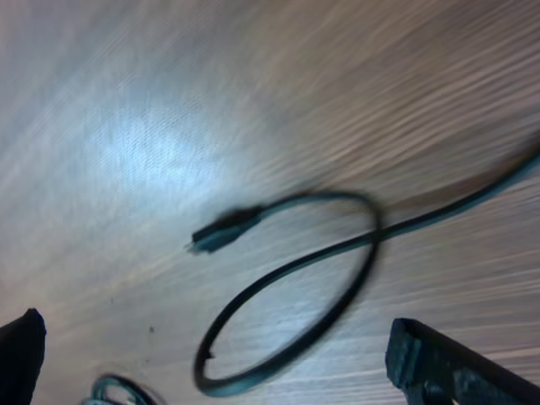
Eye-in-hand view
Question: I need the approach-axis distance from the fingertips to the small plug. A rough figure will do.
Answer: 138 mm

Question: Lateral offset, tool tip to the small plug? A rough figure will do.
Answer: right 6 mm

